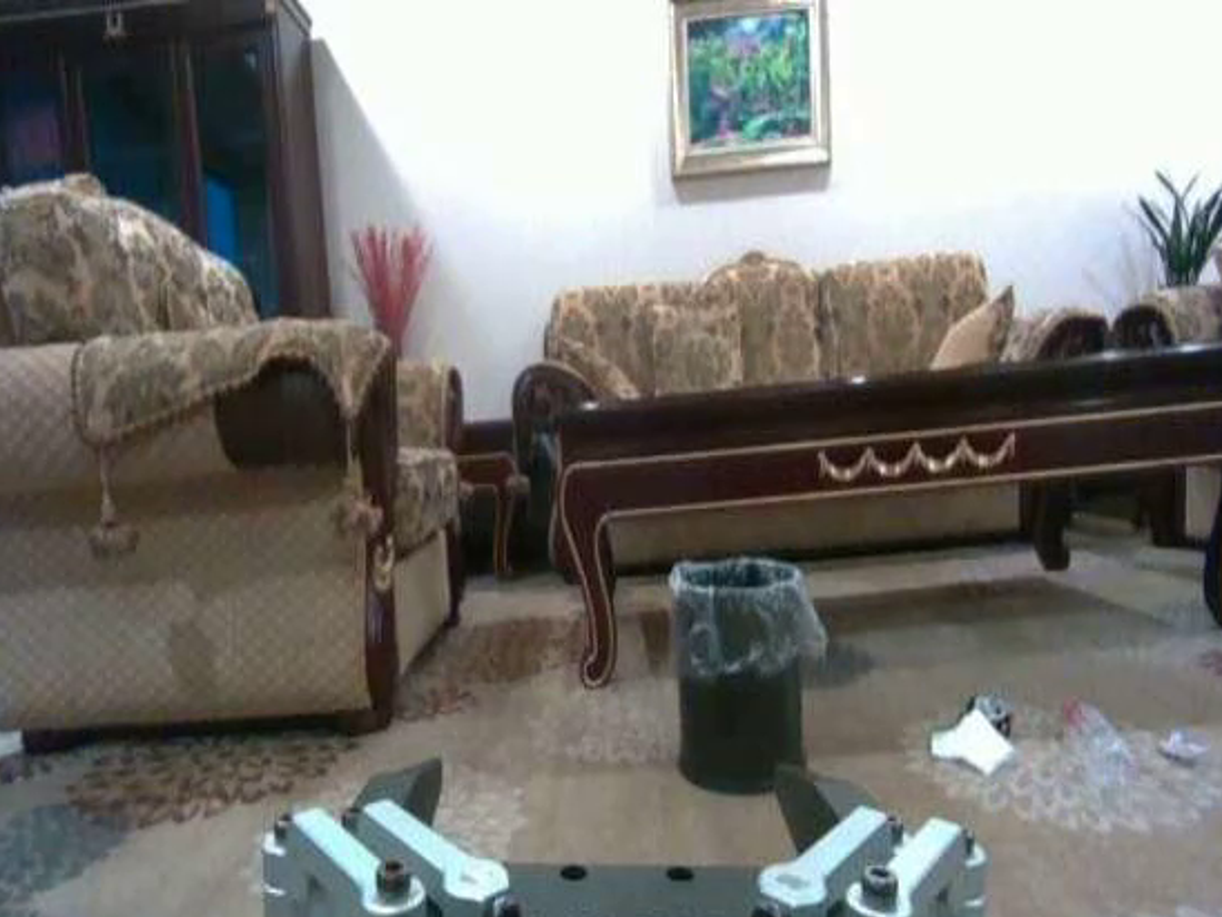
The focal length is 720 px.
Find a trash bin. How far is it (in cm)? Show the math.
Pixel: (745, 614)
Opposite edges: (678, 680), (802, 672)
Apparent size = √((802 - 678)² + (680 - 672)²) = 124 px
True size ≈ 20.3 cm
Depth = focal length · true size / apparent size = 720 · 20.3 / 124 = 117.9 cm
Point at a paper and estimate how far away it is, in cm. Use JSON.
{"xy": [973, 741], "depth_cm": 121.0}
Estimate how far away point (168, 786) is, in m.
1.389
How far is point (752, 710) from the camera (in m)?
1.157
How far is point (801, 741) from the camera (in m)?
1.342
